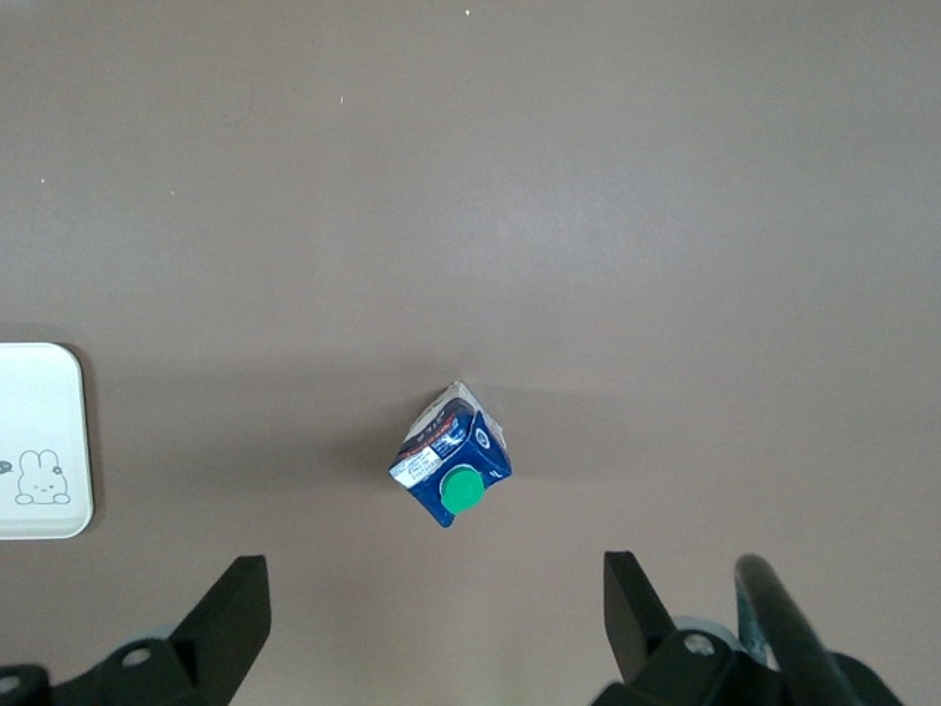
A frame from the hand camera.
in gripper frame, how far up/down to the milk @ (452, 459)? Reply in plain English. Go 2.0 inches down.
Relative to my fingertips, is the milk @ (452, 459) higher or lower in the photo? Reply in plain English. The milk @ (452, 459) is higher in the photo.
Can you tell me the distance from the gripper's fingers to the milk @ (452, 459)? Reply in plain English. The milk @ (452, 459) is 10.8 inches away.
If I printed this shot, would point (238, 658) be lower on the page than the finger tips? Yes.
